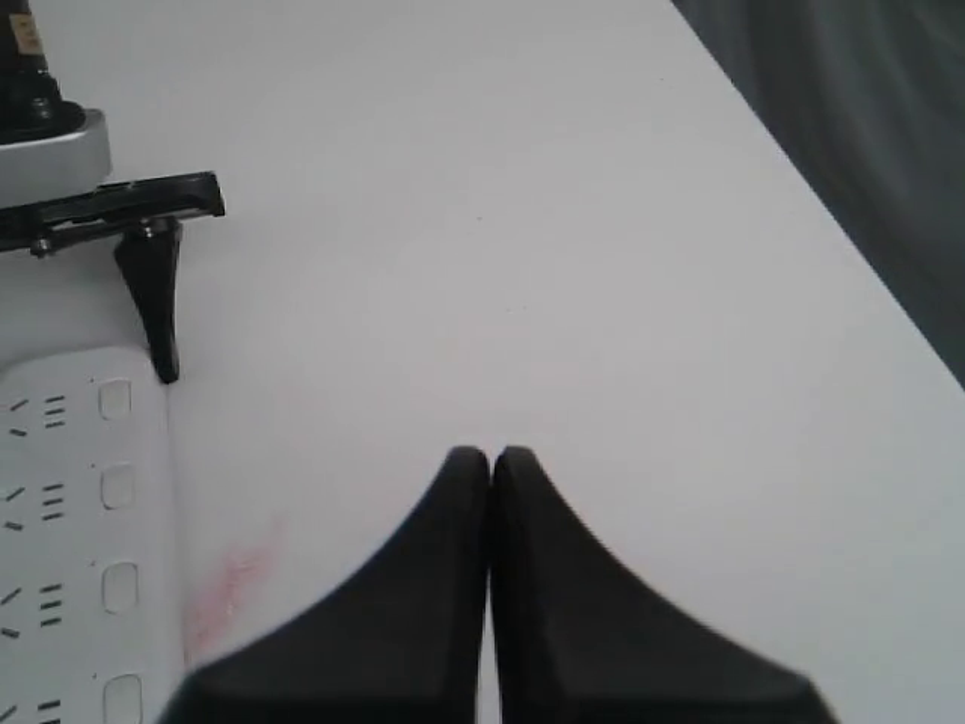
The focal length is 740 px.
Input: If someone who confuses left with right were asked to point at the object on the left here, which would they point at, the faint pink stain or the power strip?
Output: the faint pink stain
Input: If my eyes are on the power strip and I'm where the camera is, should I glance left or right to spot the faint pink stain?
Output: right
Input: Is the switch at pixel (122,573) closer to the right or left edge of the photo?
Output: left
